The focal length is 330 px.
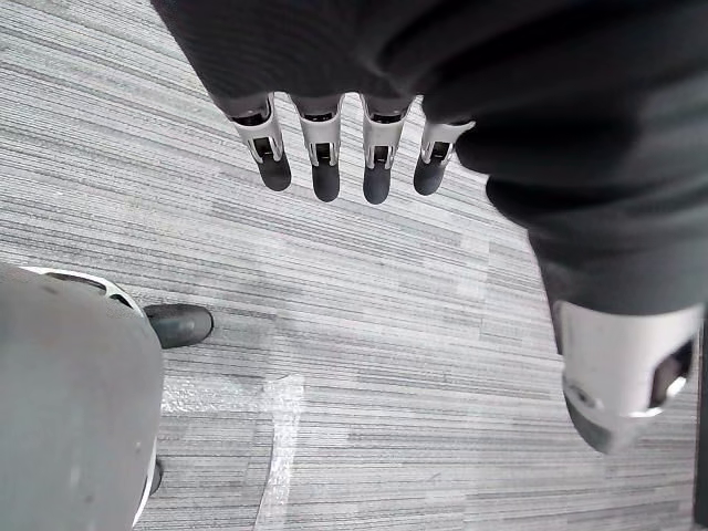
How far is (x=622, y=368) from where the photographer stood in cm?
8.2

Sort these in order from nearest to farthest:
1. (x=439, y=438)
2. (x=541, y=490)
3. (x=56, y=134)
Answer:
(x=56, y=134), (x=439, y=438), (x=541, y=490)

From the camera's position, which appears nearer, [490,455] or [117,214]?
[117,214]

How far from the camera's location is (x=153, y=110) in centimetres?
56.7

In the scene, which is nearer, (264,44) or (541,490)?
(264,44)

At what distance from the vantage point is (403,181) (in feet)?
2.38

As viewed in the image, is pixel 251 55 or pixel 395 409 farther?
pixel 395 409

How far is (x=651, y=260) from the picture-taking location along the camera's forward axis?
0.06 meters

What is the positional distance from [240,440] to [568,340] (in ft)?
2.01

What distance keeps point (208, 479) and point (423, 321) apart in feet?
1.56

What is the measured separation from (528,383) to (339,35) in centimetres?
88.2

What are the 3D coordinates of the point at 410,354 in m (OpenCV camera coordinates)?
(0.097, 0.165, 0.697)

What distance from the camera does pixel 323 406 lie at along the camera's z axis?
62.7cm

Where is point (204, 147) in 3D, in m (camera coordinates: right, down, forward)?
(-0.281, -0.224, 0.591)

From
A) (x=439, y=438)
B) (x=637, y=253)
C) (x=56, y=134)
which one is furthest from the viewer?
(x=439, y=438)

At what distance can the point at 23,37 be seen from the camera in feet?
1.68

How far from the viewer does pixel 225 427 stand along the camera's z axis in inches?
22.31

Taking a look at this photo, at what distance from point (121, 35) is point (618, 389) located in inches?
31.42

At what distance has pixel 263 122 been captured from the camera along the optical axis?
12.3 centimetres

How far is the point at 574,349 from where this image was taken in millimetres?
88

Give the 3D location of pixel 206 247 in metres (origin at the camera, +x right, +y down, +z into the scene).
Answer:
(-0.273, -0.048, 0.580)

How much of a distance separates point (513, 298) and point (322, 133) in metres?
0.77

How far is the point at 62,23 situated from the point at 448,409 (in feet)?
3.22
